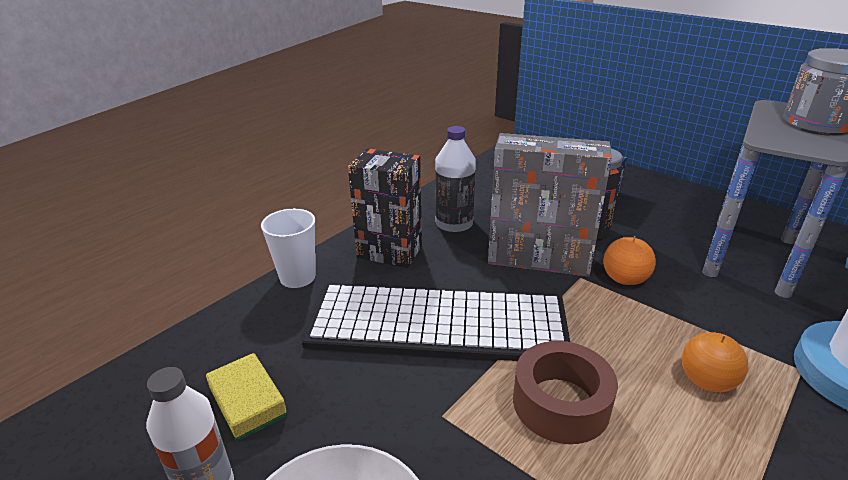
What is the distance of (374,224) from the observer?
881 millimetres

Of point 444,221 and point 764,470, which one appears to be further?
point 444,221

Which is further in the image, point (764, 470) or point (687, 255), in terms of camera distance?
point (687, 255)

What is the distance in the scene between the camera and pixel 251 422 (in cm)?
62.9

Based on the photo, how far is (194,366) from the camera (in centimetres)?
73.0

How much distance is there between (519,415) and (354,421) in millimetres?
194

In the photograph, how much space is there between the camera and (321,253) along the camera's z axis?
946 mm

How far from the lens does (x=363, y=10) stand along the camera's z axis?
5.411 meters

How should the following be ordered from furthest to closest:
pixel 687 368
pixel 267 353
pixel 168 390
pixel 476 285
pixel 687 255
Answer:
1. pixel 687 255
2. pixel 476 285
3. pixel 267 353
4. pixel 687 368
5. pixel 168 390

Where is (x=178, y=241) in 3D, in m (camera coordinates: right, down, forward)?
(-0.964, 0.006, 2.178)

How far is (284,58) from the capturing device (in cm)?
437.2

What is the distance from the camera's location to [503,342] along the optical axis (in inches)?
28.86

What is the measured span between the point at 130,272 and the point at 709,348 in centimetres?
194.8

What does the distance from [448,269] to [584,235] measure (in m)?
0.219

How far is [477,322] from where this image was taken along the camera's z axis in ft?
2.515

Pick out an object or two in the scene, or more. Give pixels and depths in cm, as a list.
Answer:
- box (386, 206): 85.5 cm
- cup (293, 247): 81.6 cm

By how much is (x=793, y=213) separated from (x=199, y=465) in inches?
37.79

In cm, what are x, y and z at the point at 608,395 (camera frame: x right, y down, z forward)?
(20.5, 17.3, 61.7)
